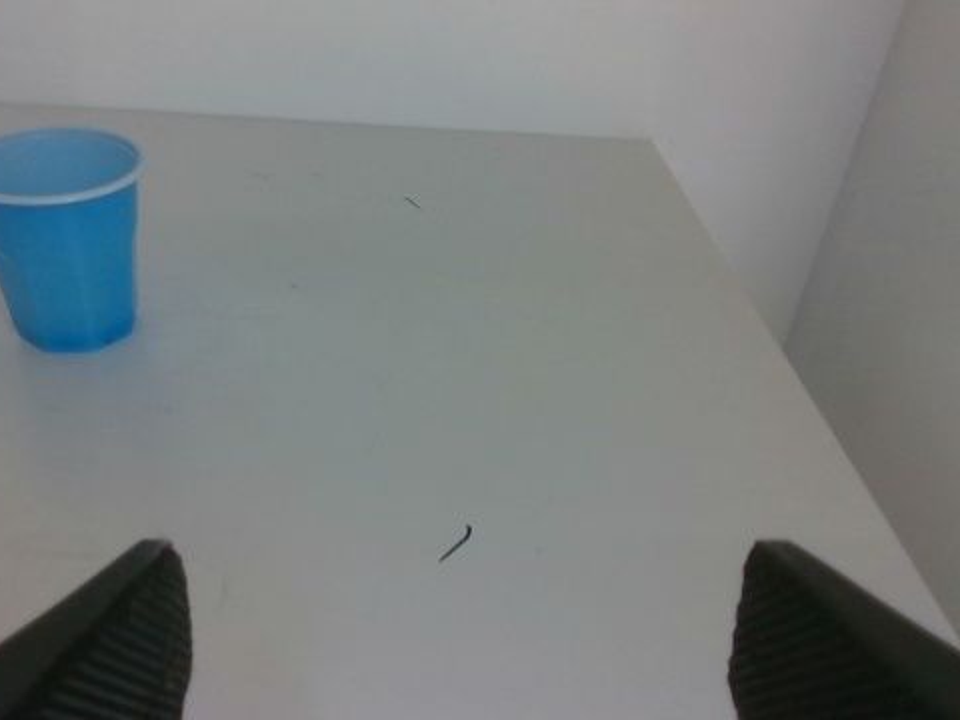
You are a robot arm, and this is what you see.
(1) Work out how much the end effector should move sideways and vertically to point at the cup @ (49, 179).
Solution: Left: 6.3 inches, up: 0.6 inches.
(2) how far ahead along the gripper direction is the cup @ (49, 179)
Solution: About 10.9 inches.
